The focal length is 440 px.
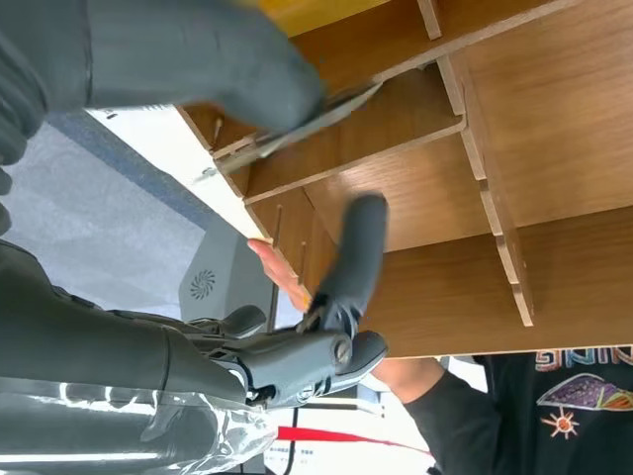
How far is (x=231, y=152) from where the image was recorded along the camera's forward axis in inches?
6.99

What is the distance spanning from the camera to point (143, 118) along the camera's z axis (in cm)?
23.9

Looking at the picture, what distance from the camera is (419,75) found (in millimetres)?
162

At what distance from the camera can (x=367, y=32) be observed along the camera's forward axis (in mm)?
154

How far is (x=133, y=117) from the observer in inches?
9.42

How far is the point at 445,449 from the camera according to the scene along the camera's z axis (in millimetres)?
691
